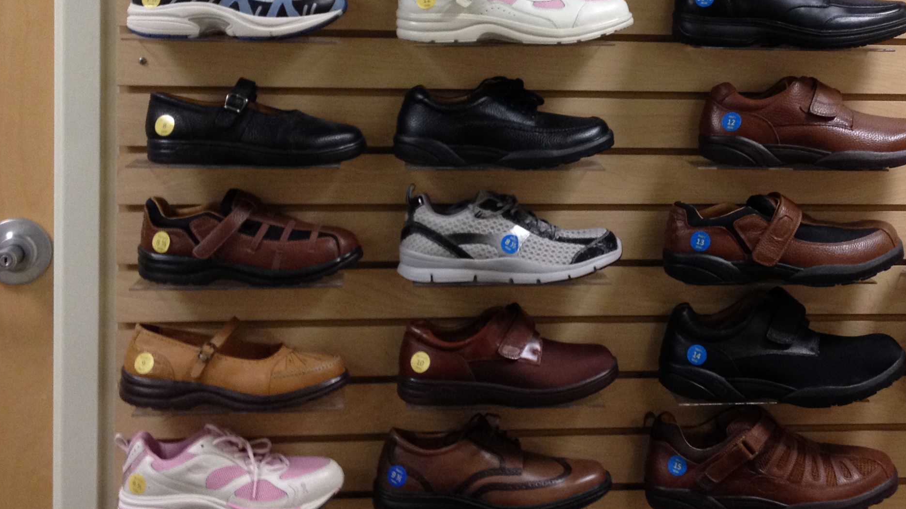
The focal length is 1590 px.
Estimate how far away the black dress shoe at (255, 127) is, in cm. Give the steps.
Edge pixels: (145, 125), (361, 130)
Real size across the view ≈ 27.4 cm
Size in pixels = √((361 - 145)² + (130 - 125)²) = 216 px
Distance = focal length · real size / size in pixels = 1590 · 27.4 / 216 = 201.7 cm
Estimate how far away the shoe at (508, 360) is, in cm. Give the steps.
Edge pixels: (398, 356), (616, 360)
Real size across the view ≈ 28.2 cm
Size in pixels = √((616 - 398)² + (360 - 356)²) = 218 px
Distance = focal length · real size / size in pixels = 1590 · 28.2 / 218 = 205.7 cm
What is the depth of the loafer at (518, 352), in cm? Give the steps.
Edge pixels: (399, 356), (614, 356)
Real size across the view ≈ 27.9 cm
Size in pixels = 614 - 399 = 215 px
Distance = focal length · real size / size in pixels = 1590 · 27.9 / 215 = 206.3 cm
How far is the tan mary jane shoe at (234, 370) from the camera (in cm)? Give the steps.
Edge pixels: (122, 362), (347, 370)
Real size across the view ≈ 28.7 cm
Size in pixels = √((347 - 122)² + (370 - 362)²) = 225 px
Distance = focal length · real size / size in pixels = 1590 · 28.7 / 225 = 202.8 cm
